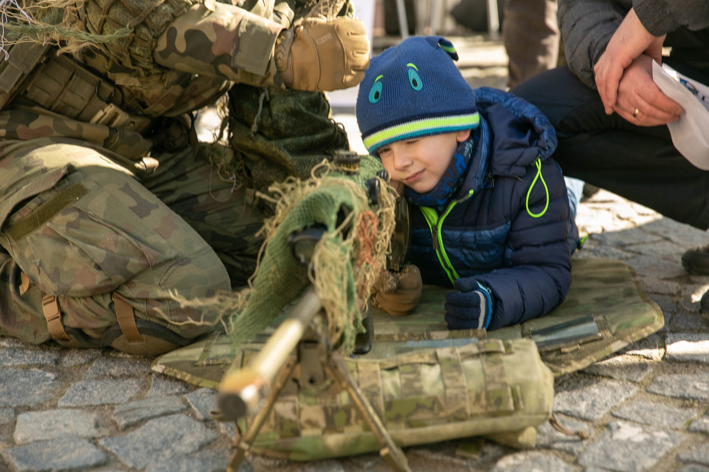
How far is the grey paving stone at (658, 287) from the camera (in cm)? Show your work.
Edges: (642, 283), (681, 288)
True size ~ 17.0 cm
Size in the image = sqrt((681 - 642)**2 + (288 - 283)**2) = 39 px
Focal length ~ 700 px
Distance from the camera = focal length * true size / size in the image = 700 * 17.0 / 39 = 305.1 cm
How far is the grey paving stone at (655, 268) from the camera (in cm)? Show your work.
Edges: (628, 264), (683, 270)
True size ~ 26.0 cm
Size in the image = sqrt((683 - 628)**2 + (270 - 264)**2) = 55 px
Distance from the camera = focal length * true size / size in the image = 700 * 26.0 / 55 = 330.9 cm
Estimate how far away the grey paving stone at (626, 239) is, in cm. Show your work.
Edges: (598, 244), (659, 236)
True size ~ 32.9 cm
Size in the image = sqrt((659 - 598)**2 + (244 - 236)**2) = 62 px
Distance from the camera = focal length * true size / size in the image = 700 * 32.9 / 62 = 371.5 cm
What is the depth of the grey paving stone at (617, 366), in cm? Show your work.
Edges: (589, 366), (648, 375)
True size ~ 19.6 cm
Size in the image = sqrt((648 - 589)**2 + (375 - 366)**2) = 60 px
Distance from the camera = focal length * true size / size in the image = 700 * 19.6 / 60 = 228.7 cm
